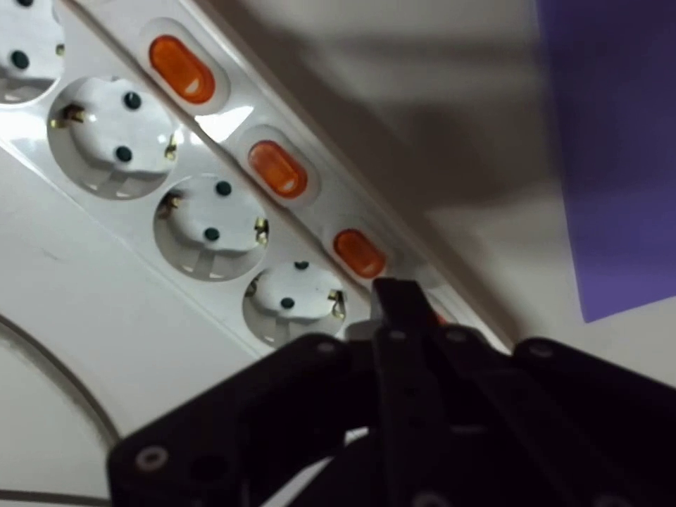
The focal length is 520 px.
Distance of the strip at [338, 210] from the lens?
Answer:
Somewhere near 18.1 cm.
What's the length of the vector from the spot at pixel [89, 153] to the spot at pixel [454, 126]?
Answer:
It's about 13.6 cm.
